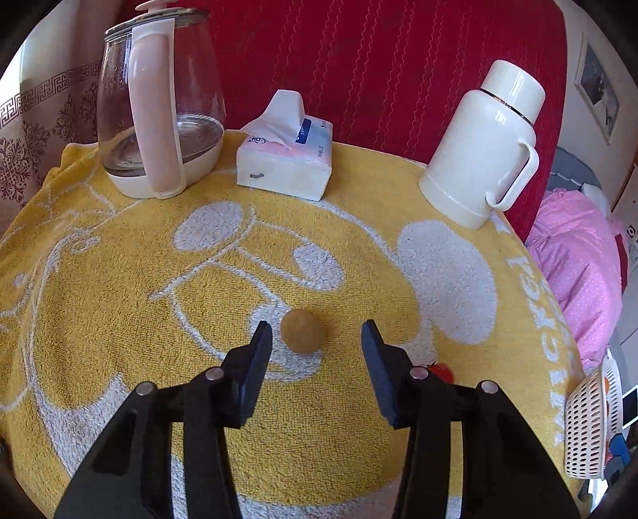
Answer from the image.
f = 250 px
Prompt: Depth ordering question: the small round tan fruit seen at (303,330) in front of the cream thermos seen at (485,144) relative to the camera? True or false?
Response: true

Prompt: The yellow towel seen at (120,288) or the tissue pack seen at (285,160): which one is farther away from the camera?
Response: tissue pack

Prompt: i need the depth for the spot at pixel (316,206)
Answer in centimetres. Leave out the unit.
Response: 24.3

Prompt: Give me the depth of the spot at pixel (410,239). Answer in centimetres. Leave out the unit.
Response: 24.4

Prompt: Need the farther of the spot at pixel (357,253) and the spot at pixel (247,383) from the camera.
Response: spot at pixel (357,253)

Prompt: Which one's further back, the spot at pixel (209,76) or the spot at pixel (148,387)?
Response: spot at pixel (209,76)

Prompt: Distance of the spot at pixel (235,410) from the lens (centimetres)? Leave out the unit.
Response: 6.4

